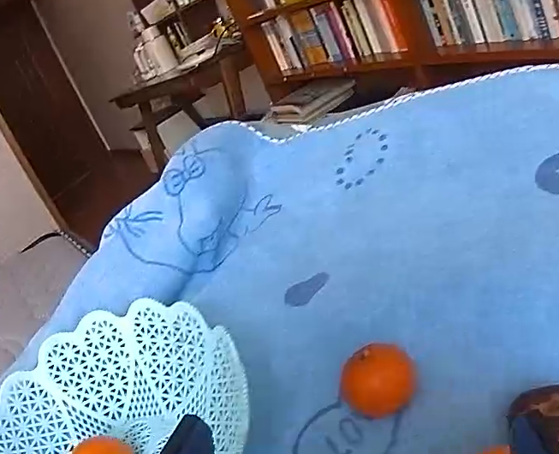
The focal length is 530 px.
What is the distance between the surface at (366, 439) and the surface at (279, 110), measured point to point? Answer: 191.1 centimeters
am i right that the surface at (279, 110) is further from camera than the surface at (366, 439)
Write 1 for yes and 0 for no. Answer: 1
From where this photo was taken, how far away is the surface at (461, 224)? Answer: 35.5 centimeters
How far back from the lens is the surface at (235, 100)? Answer: 206.0 centimeters
what depth is the surface at (495, 312) at Answer: 27.8 centimeters
